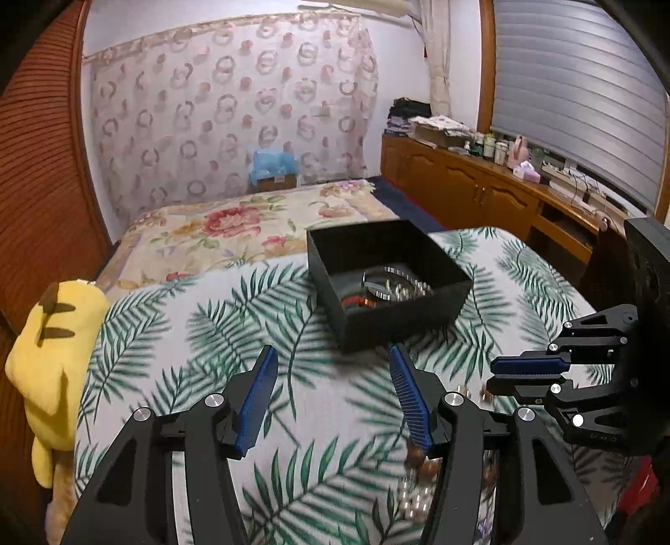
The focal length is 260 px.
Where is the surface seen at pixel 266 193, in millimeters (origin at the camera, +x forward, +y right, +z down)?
(1252, -356, -475)

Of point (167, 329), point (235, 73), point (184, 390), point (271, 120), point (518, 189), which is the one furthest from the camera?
point (271, 120)

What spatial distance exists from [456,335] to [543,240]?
1397mm

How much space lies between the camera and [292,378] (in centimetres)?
20.0

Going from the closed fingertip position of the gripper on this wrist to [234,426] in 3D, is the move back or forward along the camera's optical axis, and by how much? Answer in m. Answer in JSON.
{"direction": "back", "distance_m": 0.063}

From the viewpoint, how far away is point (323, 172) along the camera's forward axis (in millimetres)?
2018

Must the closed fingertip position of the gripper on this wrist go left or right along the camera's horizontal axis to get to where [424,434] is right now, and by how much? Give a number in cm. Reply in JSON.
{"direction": "right", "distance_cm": 2.8}

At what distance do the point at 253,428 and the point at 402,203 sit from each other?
4.130 ft

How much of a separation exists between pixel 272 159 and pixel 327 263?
1.83m

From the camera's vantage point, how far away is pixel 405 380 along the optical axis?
0.311 feet

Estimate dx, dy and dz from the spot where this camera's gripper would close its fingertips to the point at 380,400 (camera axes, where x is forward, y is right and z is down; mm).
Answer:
(55, 36, 56)

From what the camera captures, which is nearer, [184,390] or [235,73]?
[184,390]

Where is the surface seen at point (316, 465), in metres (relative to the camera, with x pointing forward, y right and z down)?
(0.145, -0.013, 0.124)

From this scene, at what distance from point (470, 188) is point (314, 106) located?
1.31 m

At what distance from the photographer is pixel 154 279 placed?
704 mm

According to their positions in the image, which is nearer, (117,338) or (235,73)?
(117,338)

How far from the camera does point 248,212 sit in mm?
1110

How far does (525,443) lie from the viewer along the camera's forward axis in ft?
0.16

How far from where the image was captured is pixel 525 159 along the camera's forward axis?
1.10 meters

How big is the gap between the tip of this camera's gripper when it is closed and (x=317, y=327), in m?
0.11

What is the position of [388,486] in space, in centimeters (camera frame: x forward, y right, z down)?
(13.2, 3.6, 13.6)

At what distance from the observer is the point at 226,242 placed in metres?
0.92

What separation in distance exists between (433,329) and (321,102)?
205.2 cm

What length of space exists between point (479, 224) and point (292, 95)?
1.62 metres

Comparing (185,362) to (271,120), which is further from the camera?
(271,120)

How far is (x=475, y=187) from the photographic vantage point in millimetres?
1303

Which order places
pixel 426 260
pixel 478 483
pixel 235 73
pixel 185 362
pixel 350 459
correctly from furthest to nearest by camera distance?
pixel 235 73 > pixel 426 260 > pixel 185 362 > pixel 350 459 > pixel 478 483
